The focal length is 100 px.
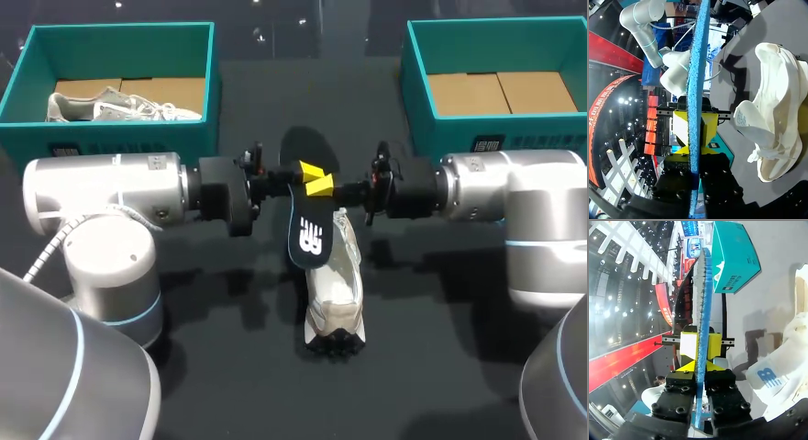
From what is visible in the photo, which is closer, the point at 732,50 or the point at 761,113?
the point at 761,113

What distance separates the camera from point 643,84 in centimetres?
198.9

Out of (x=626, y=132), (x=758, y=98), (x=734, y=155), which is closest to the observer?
(x=758, y=98)

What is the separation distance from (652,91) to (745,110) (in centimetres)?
672.1

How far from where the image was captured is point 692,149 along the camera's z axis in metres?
0.063

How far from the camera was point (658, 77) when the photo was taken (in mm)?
2051

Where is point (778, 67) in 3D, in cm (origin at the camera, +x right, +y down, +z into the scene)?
(14.4, -7.7, 11.8)

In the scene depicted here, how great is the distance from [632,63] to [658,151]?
5.843 metres

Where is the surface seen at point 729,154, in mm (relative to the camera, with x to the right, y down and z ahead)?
(140, 204, 394)

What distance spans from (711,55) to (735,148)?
2288mm

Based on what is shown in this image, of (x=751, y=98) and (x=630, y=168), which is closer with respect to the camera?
(x=751, y=98)

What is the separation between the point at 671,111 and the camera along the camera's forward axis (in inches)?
6.34

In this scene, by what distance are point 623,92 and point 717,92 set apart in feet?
17.294

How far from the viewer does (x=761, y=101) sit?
15.4 centimetres

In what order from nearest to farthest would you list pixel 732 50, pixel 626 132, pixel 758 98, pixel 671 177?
pixel 671 177, pixel 758 98, pixel 732 50, pixel 626 132

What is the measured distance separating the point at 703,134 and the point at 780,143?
0.117 meters

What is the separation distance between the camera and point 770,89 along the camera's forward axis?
0.506 ft

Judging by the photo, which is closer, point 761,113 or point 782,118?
point 782,118

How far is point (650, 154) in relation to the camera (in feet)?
19.040

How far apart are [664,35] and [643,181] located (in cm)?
781.9

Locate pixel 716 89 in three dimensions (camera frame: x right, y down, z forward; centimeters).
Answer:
(13.8, -15.7, 72.5)

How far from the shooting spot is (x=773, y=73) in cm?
14.0

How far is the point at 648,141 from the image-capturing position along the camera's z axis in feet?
19.339
